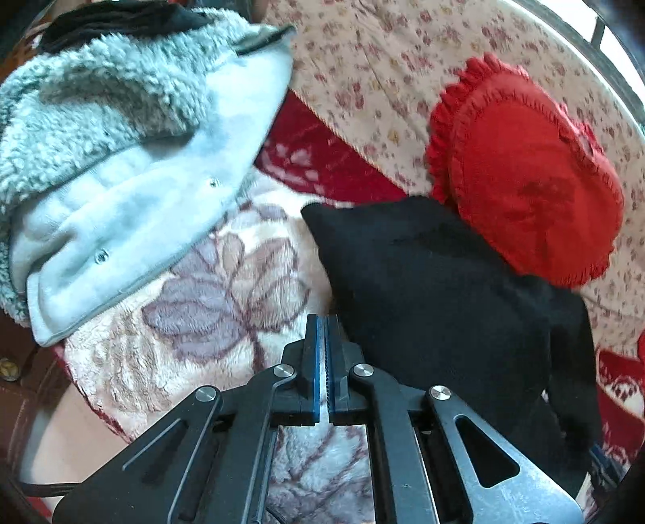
Of the spot at pixel column 233, row 319 and the spot at pixel column 323, row 126, the camera is farther from the spot at pixel column 323, row 126.
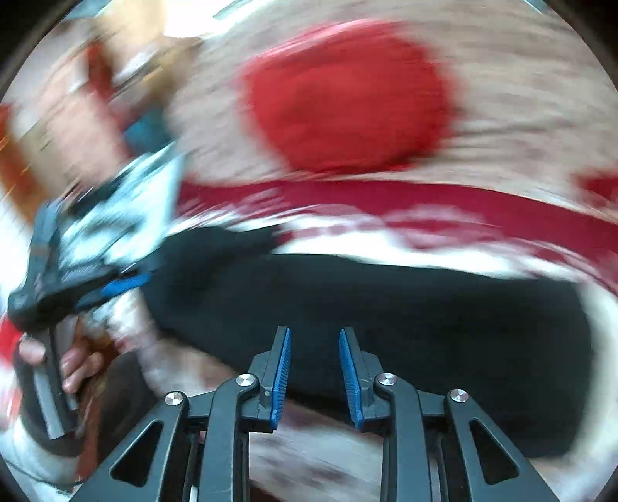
Of the spot at pixel column 253, row 115 and the spot at pixel column 341, row 416, the camera is farther from the spot at pixel column 253, row 115.
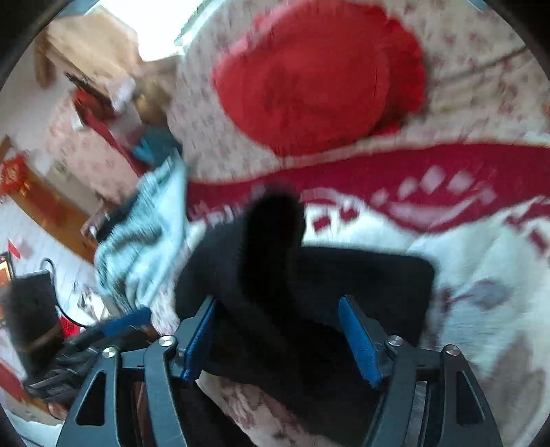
Of the spot at pixel column 342, row 186 and the spot at pixel column 201, row 107, the camera is farther from the spot at pixel column 201, row 107.
